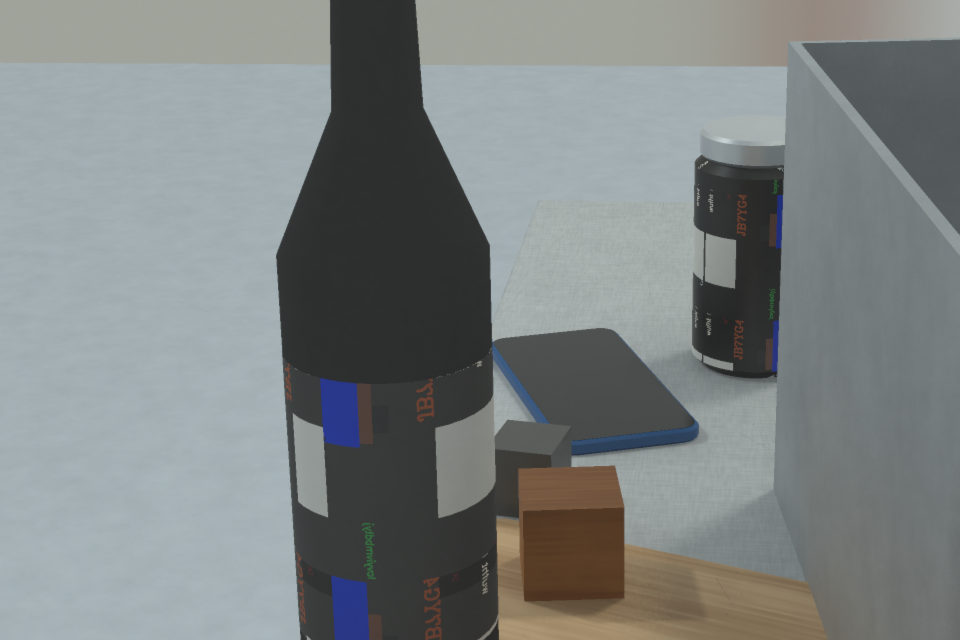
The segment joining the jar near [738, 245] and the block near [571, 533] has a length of 27.8 centimeters.
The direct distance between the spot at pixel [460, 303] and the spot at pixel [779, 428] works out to 29.0 centimeters.
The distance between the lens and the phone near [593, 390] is 100.6 centimeters.
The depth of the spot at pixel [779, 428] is 87.8 centimeters.
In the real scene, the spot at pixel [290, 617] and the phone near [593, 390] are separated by 136.7 centimeters, point to point.
